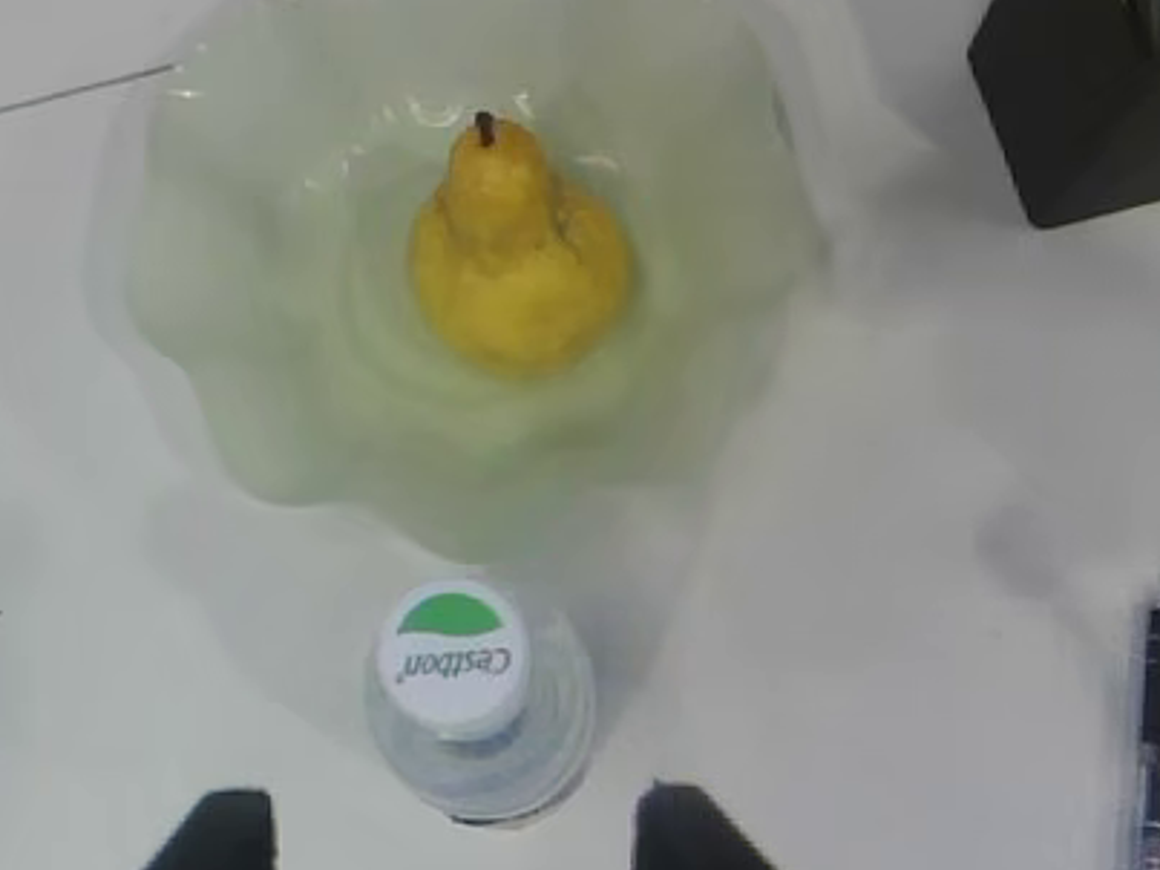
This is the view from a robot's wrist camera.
Prompt: Locate the yellow pear and estimate the distance from the camera (cm).
Response: (516, 263), 43.0 cm

Prompt: Point to the wavy pale-green plate, then give the depth in cm.
Response: (248, 364), 46.4 cm

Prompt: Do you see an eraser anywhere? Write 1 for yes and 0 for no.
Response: 0

